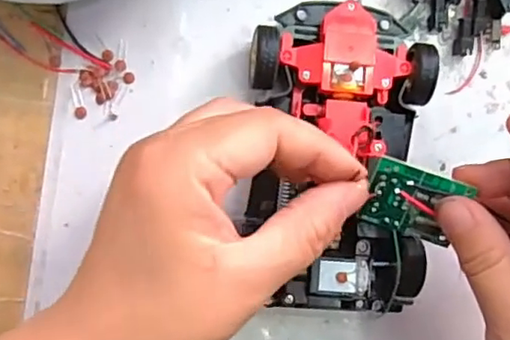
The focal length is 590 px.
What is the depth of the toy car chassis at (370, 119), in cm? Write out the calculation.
Opposite edges: (349, 0), (332, 310)
Real size ≈ 14.7 cm
Size in the image = √((349 - 332)² + (310 - 0)²) = 310 px
Depth = focal length · real size / size in the image = 590 · 14.7 / 310 = 28.0 cm
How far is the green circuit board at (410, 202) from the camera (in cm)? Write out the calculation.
Opposite edges: (368, 160), (477, 196)
Real size ≈ 4.6 cm
Size in the image = √((477 - 368)² + (196 - 160)²) = 115 px
Depth = focal length · real size / size in the image = 590 · 4.6 / 115 = 23.6 cm
